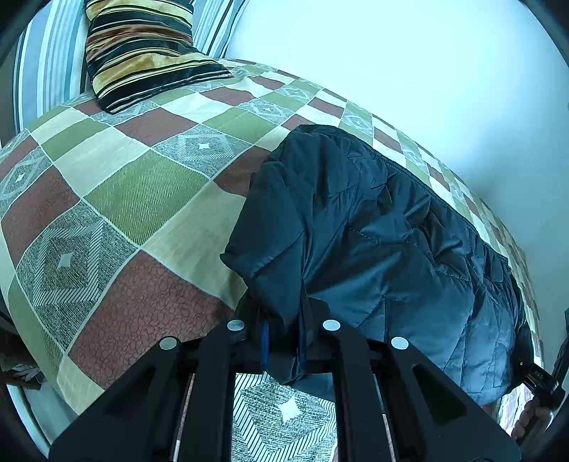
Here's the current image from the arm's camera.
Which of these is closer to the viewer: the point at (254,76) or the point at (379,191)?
The point at (379,191).

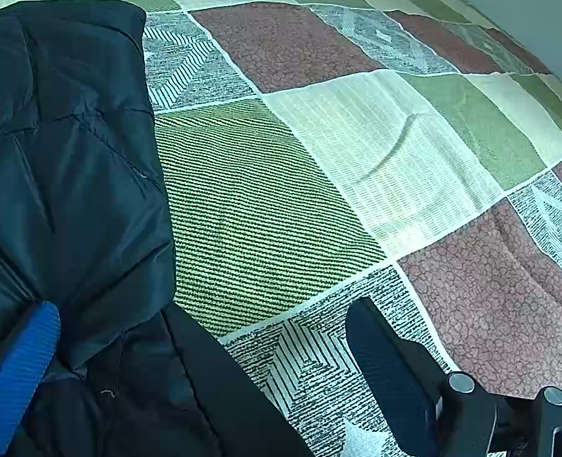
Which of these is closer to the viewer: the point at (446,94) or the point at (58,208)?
The point at (58,208).

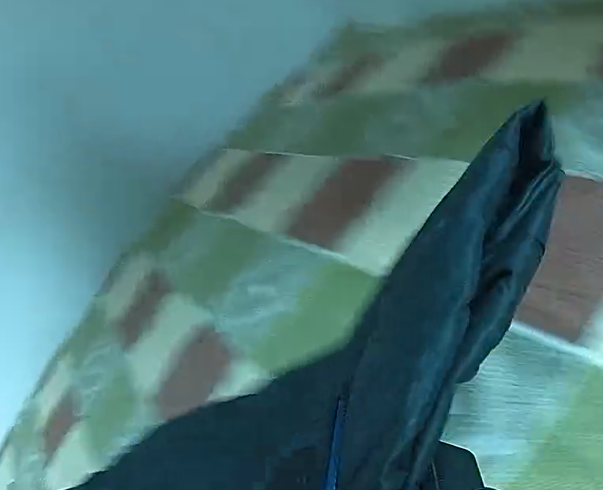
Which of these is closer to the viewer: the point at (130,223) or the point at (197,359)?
The point at (197,359).

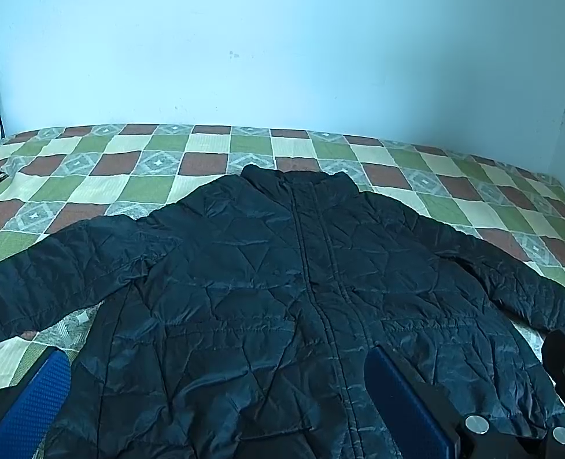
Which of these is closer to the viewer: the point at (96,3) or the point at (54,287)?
The point at (54,287).

